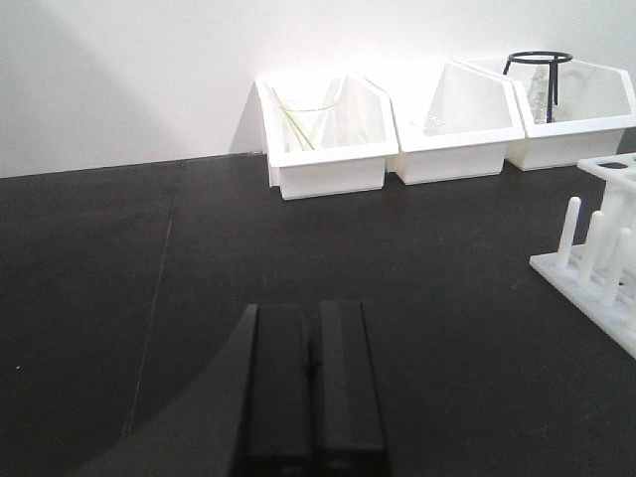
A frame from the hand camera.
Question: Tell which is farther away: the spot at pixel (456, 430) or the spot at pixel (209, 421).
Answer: spot at pixel (456, 430)

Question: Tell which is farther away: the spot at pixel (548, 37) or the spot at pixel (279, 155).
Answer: spot at pixel (548, 37)

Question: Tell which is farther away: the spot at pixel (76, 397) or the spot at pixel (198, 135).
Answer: spot at pixel (198, 135)

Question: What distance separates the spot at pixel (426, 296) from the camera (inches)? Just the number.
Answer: 16.3

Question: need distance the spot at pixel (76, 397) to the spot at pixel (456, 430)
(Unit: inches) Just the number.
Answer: 10.0

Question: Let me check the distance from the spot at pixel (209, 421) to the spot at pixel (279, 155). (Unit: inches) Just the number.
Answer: 19.8

